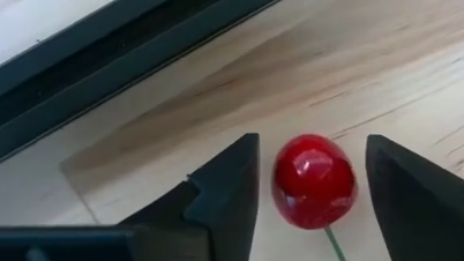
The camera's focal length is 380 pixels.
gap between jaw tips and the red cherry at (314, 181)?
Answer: It measures 1.0cm.
